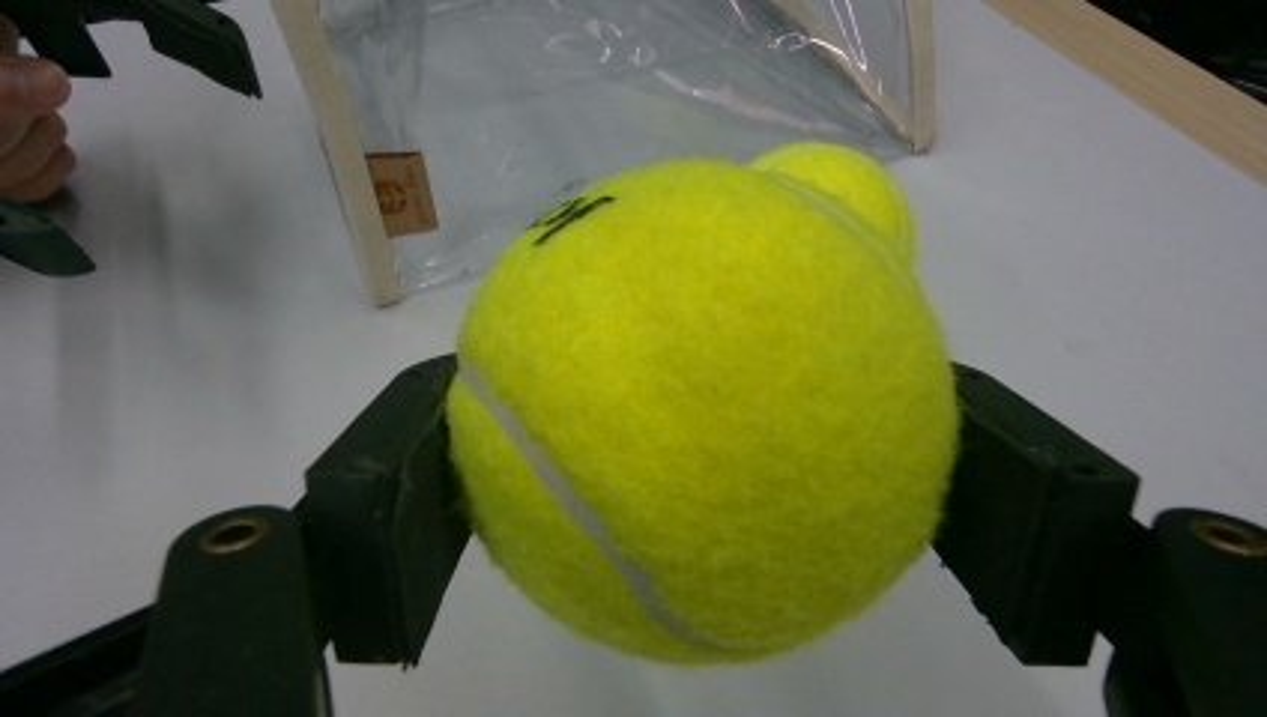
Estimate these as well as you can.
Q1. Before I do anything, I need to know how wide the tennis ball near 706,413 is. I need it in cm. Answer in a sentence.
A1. Measured across, the tennis ball near 706,413 comes to 5.9 centimeters.

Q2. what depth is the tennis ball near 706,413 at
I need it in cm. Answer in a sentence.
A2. Measured from the camera, the tennis ball near 706,413 is 6.4 centimeters away.

